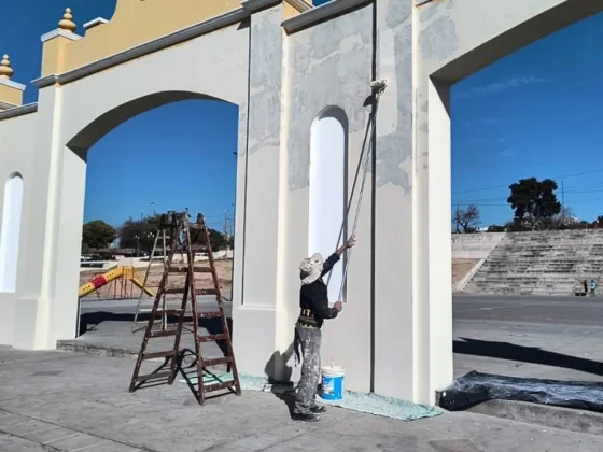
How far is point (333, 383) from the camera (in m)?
6.270
